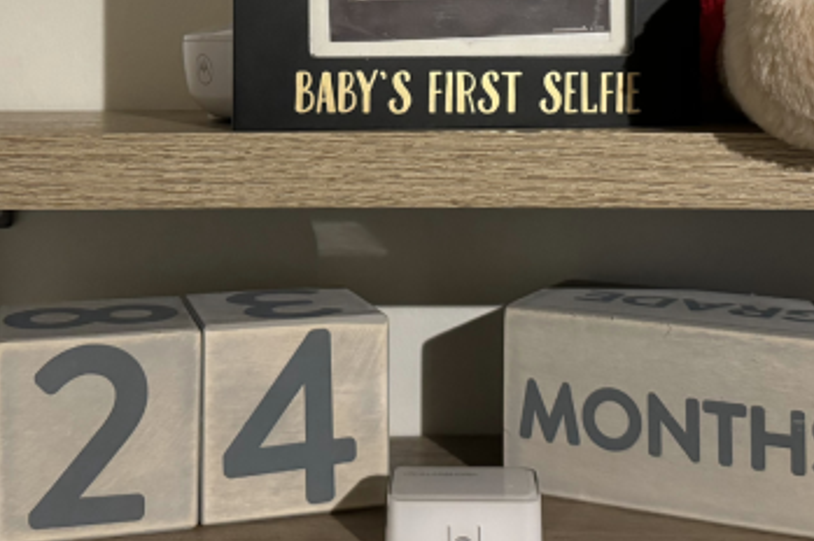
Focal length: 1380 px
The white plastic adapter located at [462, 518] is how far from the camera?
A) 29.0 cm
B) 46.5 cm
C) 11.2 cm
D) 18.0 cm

B

